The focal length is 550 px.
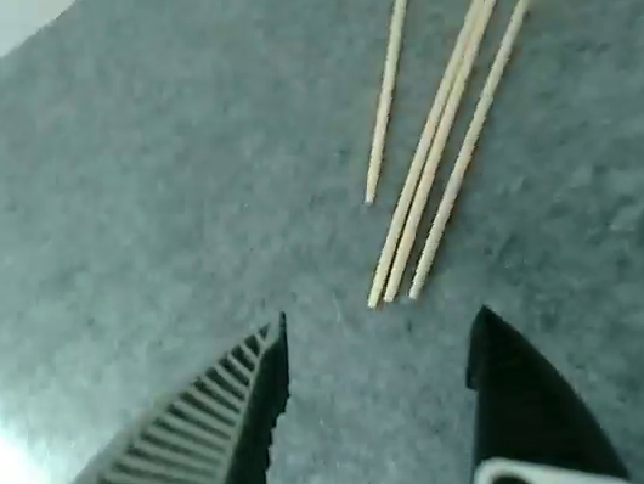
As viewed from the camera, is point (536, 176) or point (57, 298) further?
point (57, 298)

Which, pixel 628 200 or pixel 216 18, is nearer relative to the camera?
pixel 628 200

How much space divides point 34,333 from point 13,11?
19.6 cm

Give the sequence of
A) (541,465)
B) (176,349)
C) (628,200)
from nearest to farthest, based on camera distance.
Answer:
(541,465) < (628,200) < (176,349)

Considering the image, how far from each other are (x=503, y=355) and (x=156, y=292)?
210mm

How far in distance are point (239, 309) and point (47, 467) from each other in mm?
128

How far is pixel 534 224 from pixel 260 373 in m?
0.16

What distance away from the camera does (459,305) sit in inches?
8.91

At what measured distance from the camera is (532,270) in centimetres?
21.9

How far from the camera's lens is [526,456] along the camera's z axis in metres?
0.08

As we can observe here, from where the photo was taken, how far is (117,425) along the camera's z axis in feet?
0.90

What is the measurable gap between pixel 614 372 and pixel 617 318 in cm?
2.0

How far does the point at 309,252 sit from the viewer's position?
0.25 m

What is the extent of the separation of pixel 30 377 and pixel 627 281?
287 millimetres

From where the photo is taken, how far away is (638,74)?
21.5 centimetres

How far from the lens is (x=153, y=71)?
30.2cm

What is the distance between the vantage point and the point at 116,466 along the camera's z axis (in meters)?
0.08

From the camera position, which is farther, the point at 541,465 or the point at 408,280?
the point at 408,280

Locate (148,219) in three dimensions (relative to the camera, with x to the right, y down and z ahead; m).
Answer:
(-0.090, -0.012, 0.290)

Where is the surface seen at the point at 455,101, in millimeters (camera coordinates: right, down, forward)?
(59, -62, 242)

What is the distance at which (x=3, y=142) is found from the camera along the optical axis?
33.3 cm

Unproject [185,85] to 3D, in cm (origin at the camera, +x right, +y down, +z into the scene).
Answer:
(-7.3, -8.4, 29.5)

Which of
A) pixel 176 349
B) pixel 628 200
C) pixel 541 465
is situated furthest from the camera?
pixel 176 349
